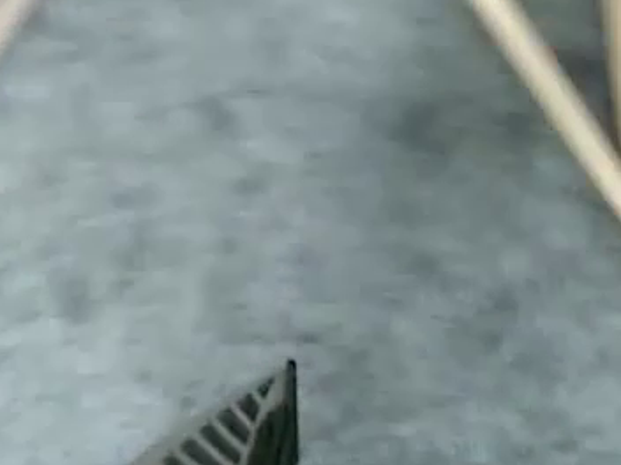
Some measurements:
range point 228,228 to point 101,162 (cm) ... 3
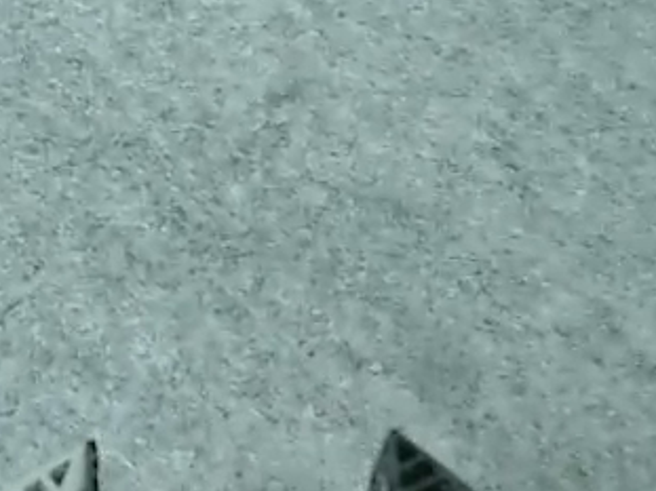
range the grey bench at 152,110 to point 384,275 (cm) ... 6
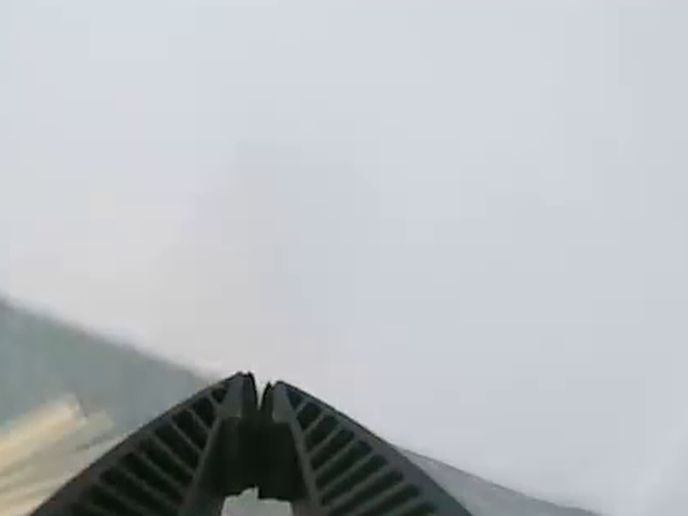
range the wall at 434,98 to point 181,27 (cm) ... 21
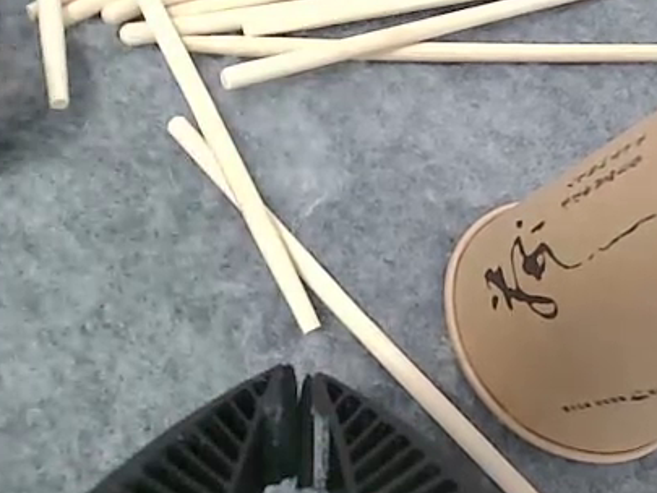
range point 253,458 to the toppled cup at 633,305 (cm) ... 7
